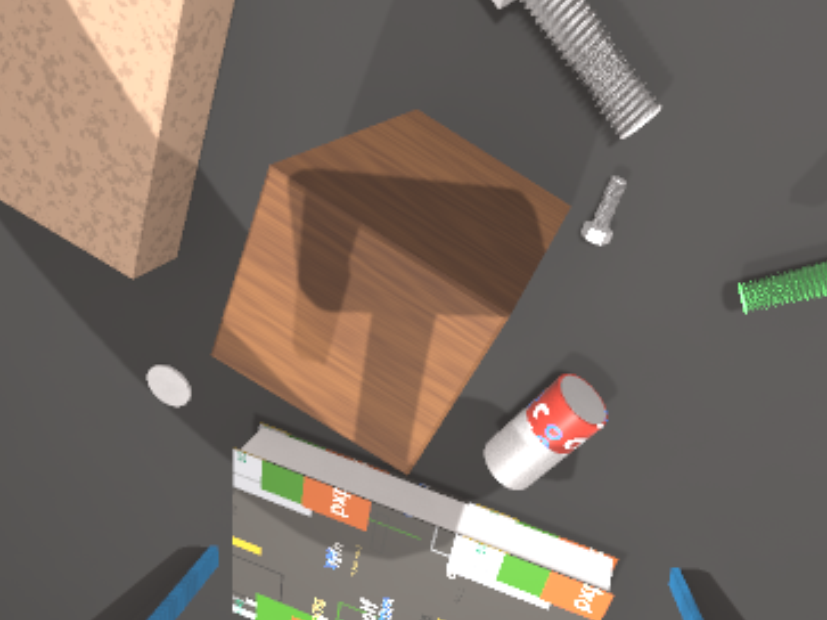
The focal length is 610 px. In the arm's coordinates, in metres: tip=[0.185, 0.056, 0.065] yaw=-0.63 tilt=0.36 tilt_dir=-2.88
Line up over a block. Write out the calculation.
Block: at (383, 279)
Spot straight below the gripper: (552, 313)
Error right in the picture: about -0.027 m
Error up in the picture: about 0.049 m
Picture right, in the arm's axes = (cos(yaw), sin(yaw)) = (cos(-0.63), sin(-0.63)) = (0.808, -0.589)
Picture up, in the arm's axes = (-sin(yaw), cos(yaw)) = (0.589, 0.808)
Move = error right * picture right + error up * picture up = -0.027 * (0.808, -0.589) + 0.049 * (0.589, 0.808) = (0.007, 0.055) m
New position = tip + move = (0.185, 0.056) + (0.007, 0.055) = (0.192, 0.111) m
Distance to move = sqrt(0.007^2 + 0.055^2) = 0.055 m
Lined up already (within 0.02 m)? 0.055 >= 0.02, so no
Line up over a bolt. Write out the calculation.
Bolt: at (604, 213)
Spot straight below the gripper: (552, 313)
Error right in the picture: about 0.016 m
Error up in the picture: about 0.045 m
Picture right, in the arm's axes = (cos(yaw), sin(yaw)) = (cos(-0.63), sin(-0.63)) = (0.808, -0.589)
Picture up, in the arm's axes = (-sin(yaw), cos(yaw)) = (0.589, 0.808)
Move = error right * picture right + error up * picture up = 0.016 * (0.808, -0.589) + 0.045 * (0.589, 0.808) = (0.039, 0.027) m
New position = tip + move = (0.185, 0.056) + (0.039, 0.027) = (0.224, 0.083) m
Distance to move = sqrt(0.039^2 + 0.027^2) = 0.047 m
Lined up already (within 0.02 m)? 0.047 >= 0.02, so no
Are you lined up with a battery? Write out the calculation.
Battery: at (545, 431)
Spot straight below the gripper: (552, 313)
Error right in the picture: about 0.006 m
Error up in the picture: about -0.039 m
Picture right, in the arm's axes = (cos(yaw), sin(yaw)) = (cos(-0.63), sin(-0.63)) = (0.808, -0.589)
Picture up, in the arm's axes = (-sin(yaw), cos(yaw)) = (0.589, 0.808)
Move = error right * picture right + error up * picture up = 0.006 * (0.808, -0.589) + (-0.039) * (0.589, 0.808) = (-0.018, -0.035) m
New position = tip + move = (0.185, 0.056) + (-0.018, -0.035) = (0.167, 0.021) m
Distance to move = sqrt((-0.018)^2 + (-0.035)^2) = 0.039 m
Lined up (within 0.02 m)? 0.039 >= 0.02, so no
